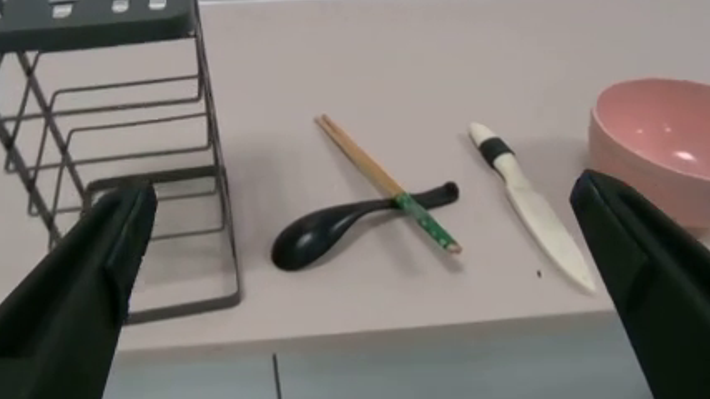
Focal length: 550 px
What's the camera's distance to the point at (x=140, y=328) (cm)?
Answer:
33.4 cm
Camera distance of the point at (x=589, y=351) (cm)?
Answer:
40.8 cm
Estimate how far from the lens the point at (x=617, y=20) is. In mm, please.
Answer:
767 mm
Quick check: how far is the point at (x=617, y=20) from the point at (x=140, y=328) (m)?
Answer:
0.731 m
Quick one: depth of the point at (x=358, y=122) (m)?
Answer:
0.536 m
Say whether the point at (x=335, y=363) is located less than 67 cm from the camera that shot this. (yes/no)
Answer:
Yes
